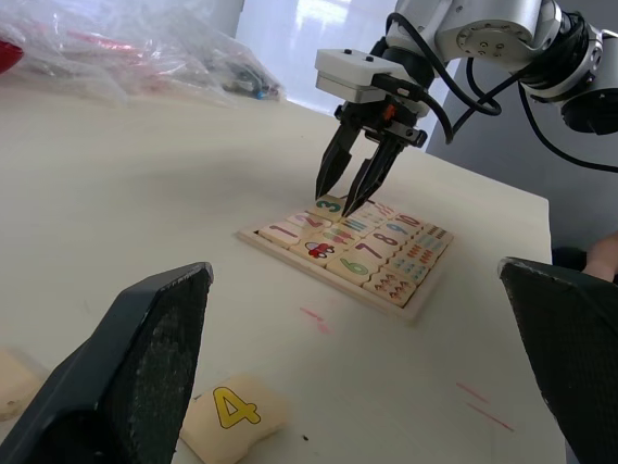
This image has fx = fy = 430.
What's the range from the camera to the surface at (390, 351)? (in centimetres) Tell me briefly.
Relative to the camera, the surface at (390, 351) sits at a depth of 21.6 cm.
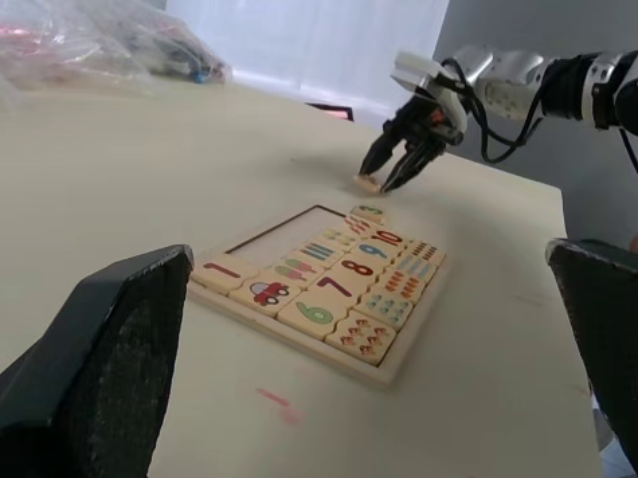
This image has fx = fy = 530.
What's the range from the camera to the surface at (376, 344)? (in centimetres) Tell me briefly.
Relative to the camera, the surface at (376, 344) sits at a depth of 26.1 cm.
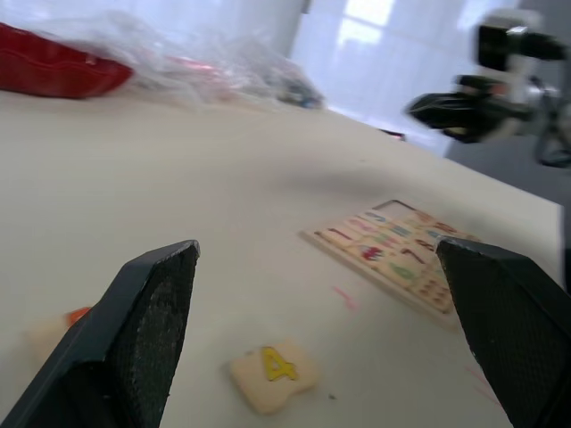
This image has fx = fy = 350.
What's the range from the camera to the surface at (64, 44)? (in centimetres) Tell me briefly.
Relative to the camera, the surface at (64, 44) sits at a depth of 39.4 cm.
